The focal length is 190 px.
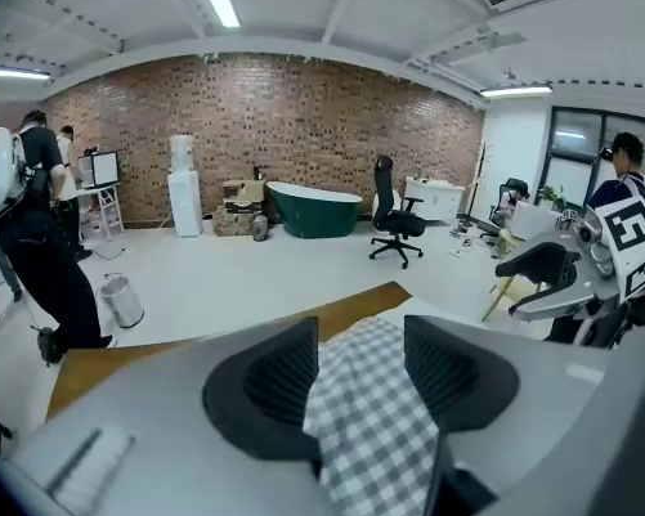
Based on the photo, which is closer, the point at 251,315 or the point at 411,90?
the point at 251,315

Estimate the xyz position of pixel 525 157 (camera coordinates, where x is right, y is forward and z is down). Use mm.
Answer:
(3612, 2025, -1694)

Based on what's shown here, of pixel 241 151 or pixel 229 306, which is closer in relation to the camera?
pixel 229 306

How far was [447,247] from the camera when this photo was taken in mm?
2402

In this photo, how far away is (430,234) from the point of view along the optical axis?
2.80 m

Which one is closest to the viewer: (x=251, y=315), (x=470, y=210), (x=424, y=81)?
(x=251, y=315)

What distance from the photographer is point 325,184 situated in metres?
2.87

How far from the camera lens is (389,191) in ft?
6.67

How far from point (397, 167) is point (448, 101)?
5.982 feet

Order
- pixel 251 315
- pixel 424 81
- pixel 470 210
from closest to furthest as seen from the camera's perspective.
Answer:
pixel 251 315, pixel 424 81, pixel 470 210

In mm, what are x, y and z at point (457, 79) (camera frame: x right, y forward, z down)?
(2258, 1987, -3096)

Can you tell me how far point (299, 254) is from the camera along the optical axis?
87.90 inches

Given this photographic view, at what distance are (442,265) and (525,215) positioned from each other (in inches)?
45.70

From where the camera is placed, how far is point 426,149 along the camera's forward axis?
2881 mm

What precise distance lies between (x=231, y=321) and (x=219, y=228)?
1.54 m

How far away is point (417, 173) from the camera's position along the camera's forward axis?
3072mm

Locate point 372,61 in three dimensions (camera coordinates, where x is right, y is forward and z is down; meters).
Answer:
(0.633, 1.985, -2.971)

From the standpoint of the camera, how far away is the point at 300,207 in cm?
232.7

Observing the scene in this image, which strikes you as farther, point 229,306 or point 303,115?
point 303,115

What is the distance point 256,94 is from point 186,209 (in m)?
1.76

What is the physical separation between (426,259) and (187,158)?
10.529 feet

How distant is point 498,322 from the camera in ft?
4.00

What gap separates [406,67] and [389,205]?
2541mm
